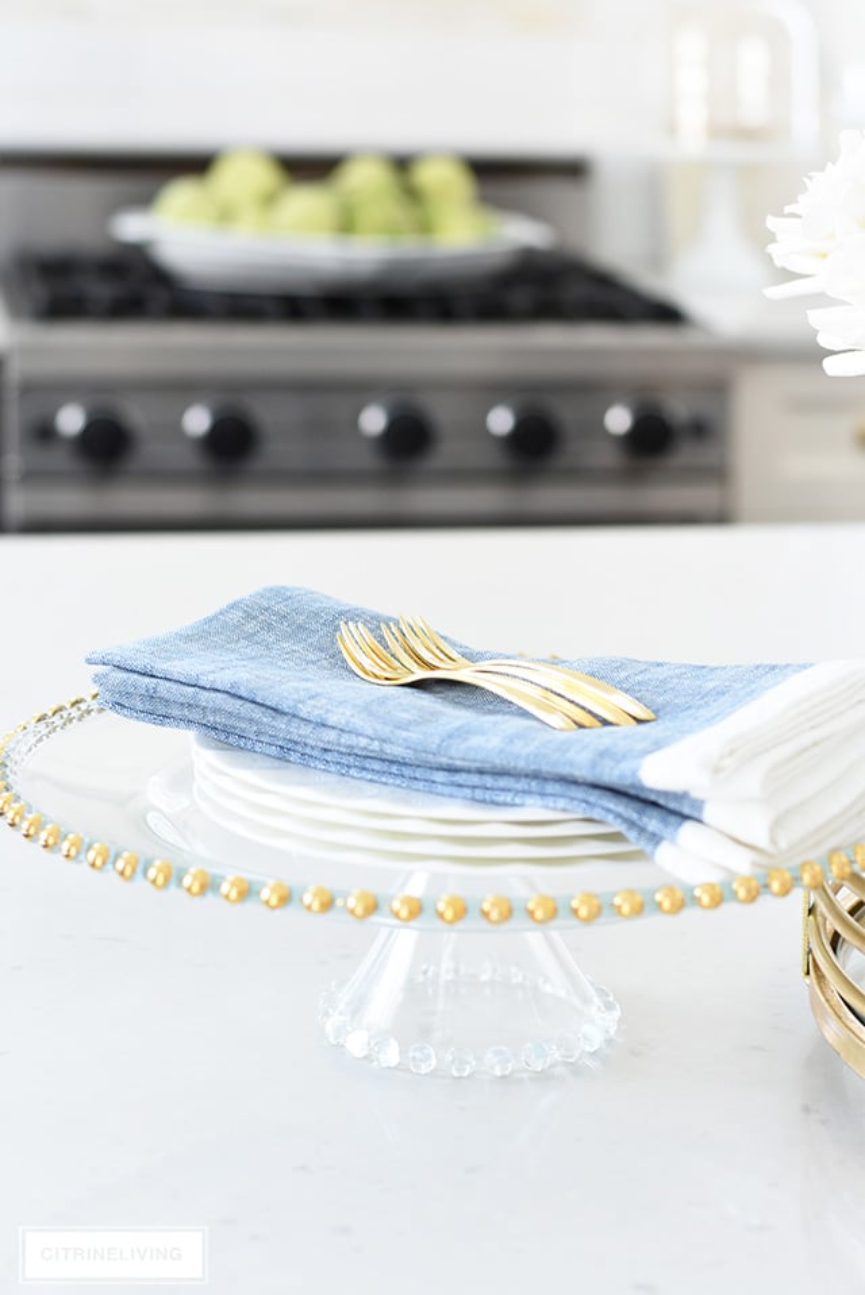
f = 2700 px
**Question:** How far is point (844, 751) away from the gold fork at (464, 673)?
A: 208mm B: 333mm
**Answer:** A: 208mm

**Question:** Please report the distance between the lens and the cake stand pedestal base at (469, 1006).
A: 2012mm B: 1195mm C: 709mm
**Answer:** B: 1195mm

**Question:** i need the depth for the gold fork at (464, 673)
A: 860mm B: 1264mm
**Answer:** B: 1264mm

